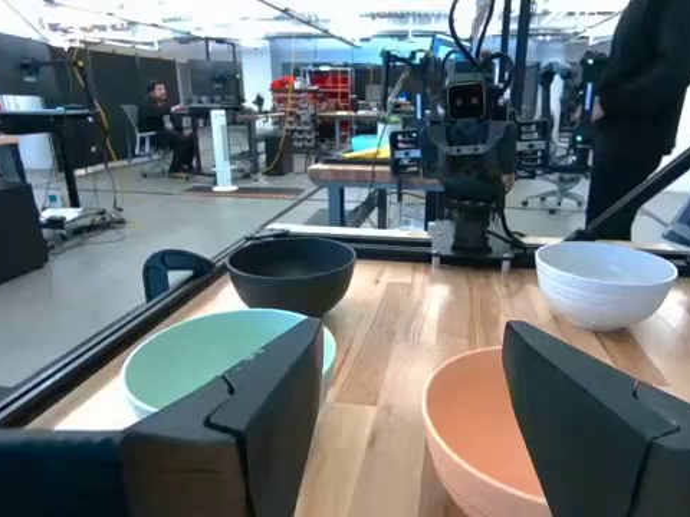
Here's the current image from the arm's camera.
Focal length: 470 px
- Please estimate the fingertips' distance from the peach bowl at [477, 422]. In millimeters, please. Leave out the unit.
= 250
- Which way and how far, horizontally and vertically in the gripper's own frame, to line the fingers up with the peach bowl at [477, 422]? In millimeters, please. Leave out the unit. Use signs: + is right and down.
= (59, 166)
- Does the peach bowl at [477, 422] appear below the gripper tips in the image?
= yes
